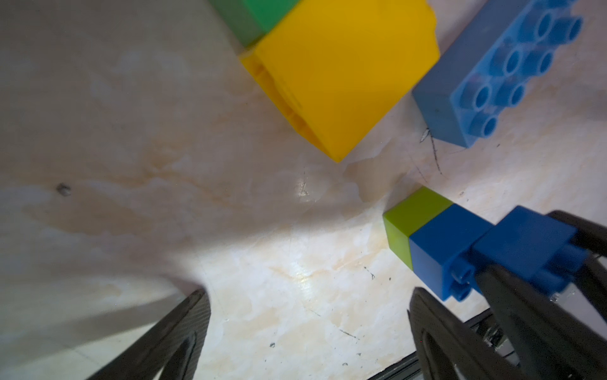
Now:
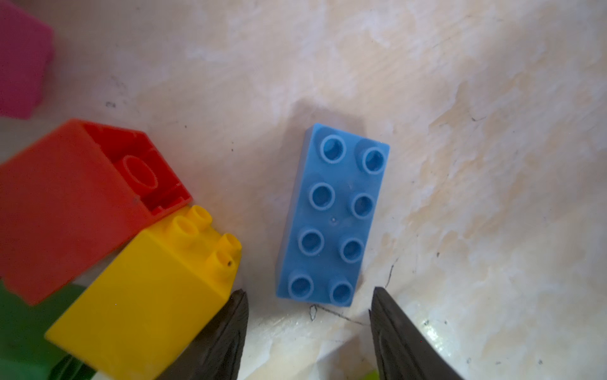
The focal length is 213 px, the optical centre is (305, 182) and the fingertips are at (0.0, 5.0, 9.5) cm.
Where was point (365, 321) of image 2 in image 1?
[443, 170]
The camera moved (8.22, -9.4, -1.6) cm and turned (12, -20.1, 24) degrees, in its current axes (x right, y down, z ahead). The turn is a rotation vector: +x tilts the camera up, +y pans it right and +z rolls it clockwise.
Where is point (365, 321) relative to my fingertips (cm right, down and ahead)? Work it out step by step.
In image 1: (443, 170)
Lens distortion: small
Corrected for the turn = (443, 170) rotated by (-12, 20.1, -24) degrees = (564, 124)
Parallax in x = 564 − 365 = 199 px
Pixels from centre = 564 − 305 = 259 px
Depth = (focal length × move right − pixels from centre × move ahead) / parallax = (213 × 8.22 − 259 × (-1.6)) / 199 = (1750.86 − (-414.4)) / 199 = 2165.26 / 199 = 10.9 cm
Right of the camera ≈ 3.1 cm
Down from the camera ≈ 6.7 cm
Offset = (right, down, depth) − fingertips = (3.1, 6.7, 10.9) − (0.0, 5.0, 9.5) = (3.1, 1.7, 1.4) cm
If I closed now, would that point be between the fingertips? no
